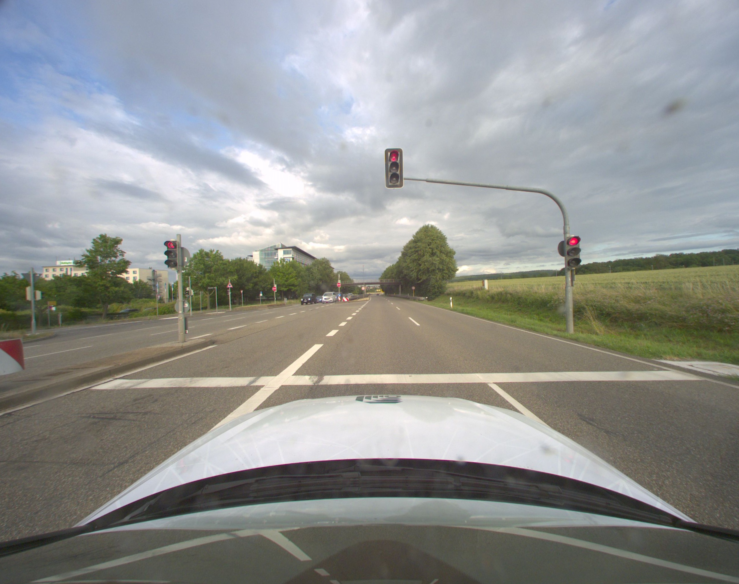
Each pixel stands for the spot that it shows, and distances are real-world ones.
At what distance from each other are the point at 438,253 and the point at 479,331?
3908 cm

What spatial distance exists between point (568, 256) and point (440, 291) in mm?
37496

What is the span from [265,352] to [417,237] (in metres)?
43.4

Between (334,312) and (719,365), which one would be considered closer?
(719,365)

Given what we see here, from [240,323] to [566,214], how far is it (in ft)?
54.6

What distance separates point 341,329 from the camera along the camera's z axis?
37.5 ft

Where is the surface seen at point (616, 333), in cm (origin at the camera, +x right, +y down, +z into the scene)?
(889, 156, 1018)

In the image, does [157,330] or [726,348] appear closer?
[726,348]

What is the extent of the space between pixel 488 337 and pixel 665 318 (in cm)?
645

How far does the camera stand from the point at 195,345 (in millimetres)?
7911

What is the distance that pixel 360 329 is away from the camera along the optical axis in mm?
11605

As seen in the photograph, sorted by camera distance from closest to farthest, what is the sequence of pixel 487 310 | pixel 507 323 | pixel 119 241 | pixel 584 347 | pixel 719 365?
pixel 719 365
pixel 584 347
pixel 507 323
pixel 487 310
pixel 119 241

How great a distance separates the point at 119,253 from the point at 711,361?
62022mm

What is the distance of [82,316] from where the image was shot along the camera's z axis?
1754 inches

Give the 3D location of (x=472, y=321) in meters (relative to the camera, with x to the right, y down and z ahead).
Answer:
(4.94, 1.53, 13.98)

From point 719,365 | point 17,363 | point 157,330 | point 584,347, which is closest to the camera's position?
point 17,363

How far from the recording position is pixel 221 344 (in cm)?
866

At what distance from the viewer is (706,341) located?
26.2ft

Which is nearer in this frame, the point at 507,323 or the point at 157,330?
the point at 507,323

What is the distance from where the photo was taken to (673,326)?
30.6ft

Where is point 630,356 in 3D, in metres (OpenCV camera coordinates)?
(5.74, 1.45, 6.22)

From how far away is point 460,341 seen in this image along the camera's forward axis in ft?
27.8

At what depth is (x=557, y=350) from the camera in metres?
6.95
